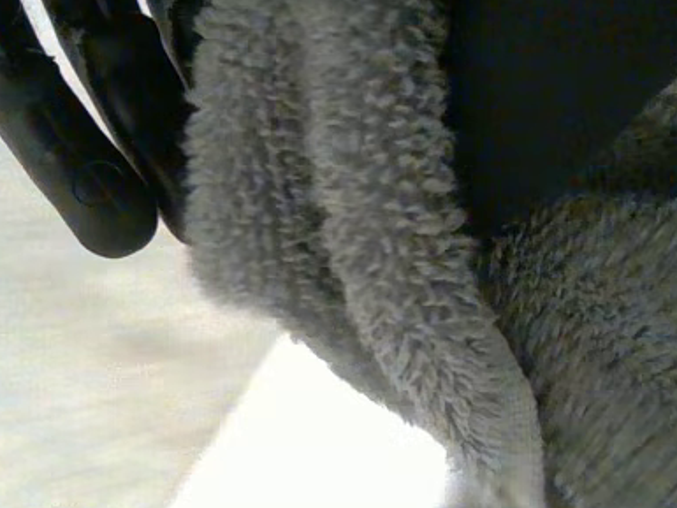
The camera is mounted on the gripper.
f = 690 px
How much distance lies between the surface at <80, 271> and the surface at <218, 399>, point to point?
15.4 cm

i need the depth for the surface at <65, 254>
52.4 cm

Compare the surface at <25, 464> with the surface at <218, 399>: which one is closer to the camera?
the surface at <25, 464>

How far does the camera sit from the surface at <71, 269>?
52.4 cm

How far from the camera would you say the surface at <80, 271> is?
52.7 cm

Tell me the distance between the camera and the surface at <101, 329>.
52.8 cm

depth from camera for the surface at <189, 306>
56.6 cm

